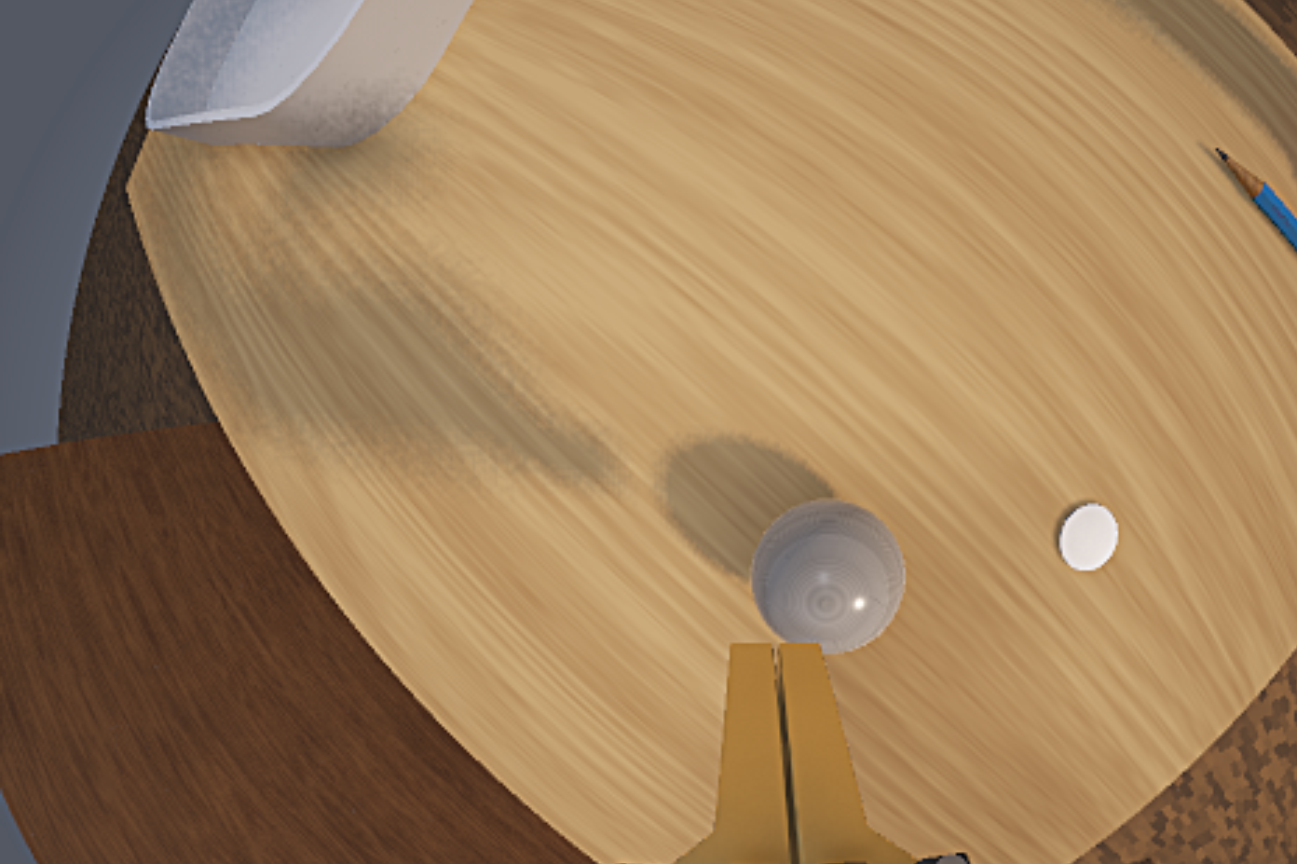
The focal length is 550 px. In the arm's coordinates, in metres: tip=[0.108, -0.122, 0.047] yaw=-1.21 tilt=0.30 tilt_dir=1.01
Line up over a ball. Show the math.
Ball: at (828, 574)
Where the gripper would land: (784, 625)
Offset right in the image ≈ 0.010 m
Offset up in the image ≈ 0.014 m
Image right, in the arm's axes = (cos(yaw), sin(yaw)) = (cos(-1.21), sin(-1.21)) = (0.353, -0.936)
Image up, in the arm's axes = (-sin(yaw), cos(yaw)) = (0.936, 0.353)
Move = offset right × image right + offset up × image up = 0.010 × (0.353, -0.936) + 0.014 × (0.936, 0.353) = (0.017, -0.004) m
New position = tip + move = (0.108, -0.122) + (0.017, -0.004) = (0.125, -0.126) m
Length of the move = √(0.017² + (-0.004)²) = 0.017 m
Lined up already (within 0.02 m)? 0.017 < 0.02, so yes
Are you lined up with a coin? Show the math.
Coin: at (1088, 538)
Where the gripper would land: (784, 625)
Offset right in the image ≈ 0.096 m
Offset up in the image ≈ 0.017 m
Image right, in the arm's axes = (cos(yaw), sin(yaw)) = (cos(-1.21), sin(-1.21)) = (0.353, -0.936)
Image up, in the arm's axes = (-sin(yaw), cos(yaw)) = (0.936, 0.353)
Move = offset right × image right + offset up × image up = 0.096 × (0.353, -0.936) + 0.017 × (0.936, 0.353) = (0.050, -0.084) m
New position = tip + move = (0.108, -0.122) + (0.050, -0.084) = (0.158, -0.206) m
Length of the move = √(0.050² + (-0.084)²) = 0.098 m
Lined up (within 0.02 m)? 0.098 ≥ 0.02, so no
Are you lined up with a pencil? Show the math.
Pencil: at (1267, 211)
Where the gripper would land: (784, 625)
Offset right in the image ≈ 0.177 m
Offset up in the image ≈ 0.140 m
Image right, in the arm's axes = (cos(yaw), sin(yaw)) = (cos(-1.21), sin(-1.21)) = (0.353, -0.936)
Image up, in the arm's axes = (-sin(yaw), cos(yaw)) = (0.936, 0.353)
Move = offset right × image right + offset up × image up = 0.177 × (0.353, -0.936) + 0.140 × (0.936, 0.353) = (0.194, -0.116) m
New position = tip + move = (0.108, -0.122) + (0.194, -0.116) = (0.302, -0.238) m
Length of the move = √(0.194² + (-0.116)²) = 0.226 m
Lined up (within 0.02 m)? 0.226 ≥ 0.02, so no
